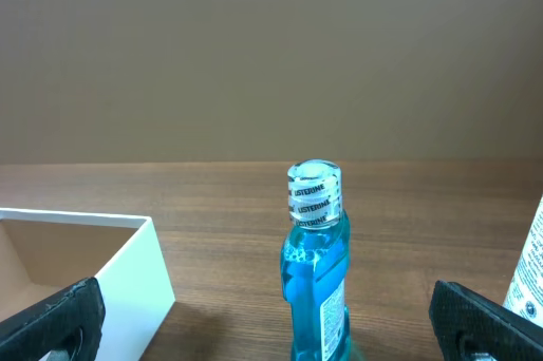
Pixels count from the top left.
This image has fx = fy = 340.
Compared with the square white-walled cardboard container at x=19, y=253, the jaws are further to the right in the image.
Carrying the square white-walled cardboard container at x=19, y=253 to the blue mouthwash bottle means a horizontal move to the right in the frame.
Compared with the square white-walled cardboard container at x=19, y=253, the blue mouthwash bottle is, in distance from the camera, closer.
